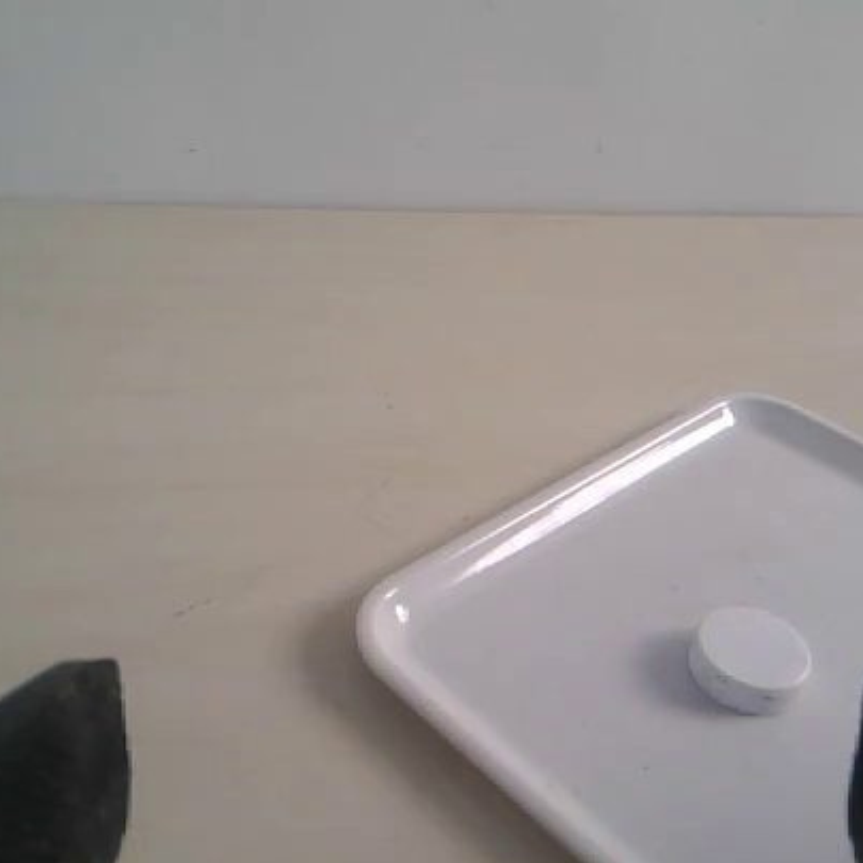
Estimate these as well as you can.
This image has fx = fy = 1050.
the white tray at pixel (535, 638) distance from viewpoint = 37.5 centimetres
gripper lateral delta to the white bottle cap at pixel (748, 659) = right 8.6 centimetres
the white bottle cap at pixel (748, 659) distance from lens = 35.7 centimetres
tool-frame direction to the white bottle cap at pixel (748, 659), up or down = down
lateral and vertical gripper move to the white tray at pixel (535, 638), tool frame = right 1.4 centimetres and down 11.8 centimetres
